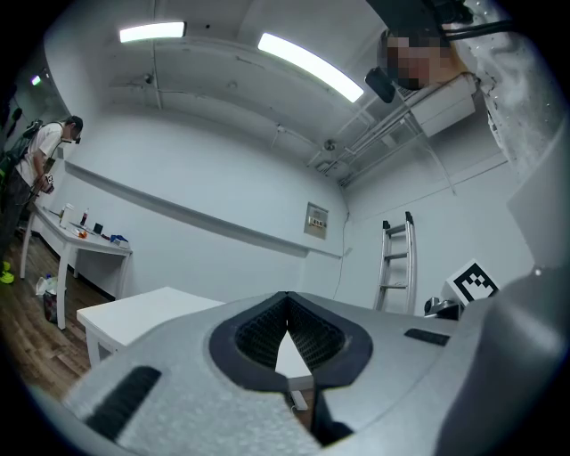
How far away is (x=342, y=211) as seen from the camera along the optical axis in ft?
8.845

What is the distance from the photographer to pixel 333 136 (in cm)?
193.3

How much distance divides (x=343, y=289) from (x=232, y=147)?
3038 millimetres

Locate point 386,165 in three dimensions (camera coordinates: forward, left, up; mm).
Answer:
(2046, -1903, 1163)

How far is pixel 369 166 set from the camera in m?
2.292

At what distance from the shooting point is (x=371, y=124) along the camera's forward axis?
1.654 meters

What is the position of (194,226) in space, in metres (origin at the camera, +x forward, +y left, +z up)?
(1.607, 1.222, 0.004)

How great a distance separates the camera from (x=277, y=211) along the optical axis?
2.029 metres

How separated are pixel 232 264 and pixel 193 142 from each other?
2020 mm

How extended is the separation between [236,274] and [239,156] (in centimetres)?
182.4

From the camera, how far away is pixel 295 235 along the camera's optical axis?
2058 mm

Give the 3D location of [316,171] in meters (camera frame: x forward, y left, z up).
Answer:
(2.668, -0.650, 1.169)

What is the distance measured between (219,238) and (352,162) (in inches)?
110.09

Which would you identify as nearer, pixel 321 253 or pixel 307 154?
pixel 321 253

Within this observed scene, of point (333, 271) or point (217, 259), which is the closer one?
point (217, 259)

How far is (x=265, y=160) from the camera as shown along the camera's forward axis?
2181 millimetres

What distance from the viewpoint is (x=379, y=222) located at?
1934mm

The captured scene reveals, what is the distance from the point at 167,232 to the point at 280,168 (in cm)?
199.4

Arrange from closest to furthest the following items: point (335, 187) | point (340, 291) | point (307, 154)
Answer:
point (340, 291) < point (307, 154) < point (335, 187)

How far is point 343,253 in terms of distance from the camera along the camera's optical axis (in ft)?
7.878

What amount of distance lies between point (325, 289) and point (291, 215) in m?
1.364

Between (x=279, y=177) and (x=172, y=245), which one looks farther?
(x=279, y=177)

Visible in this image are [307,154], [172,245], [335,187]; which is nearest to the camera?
[172,245]
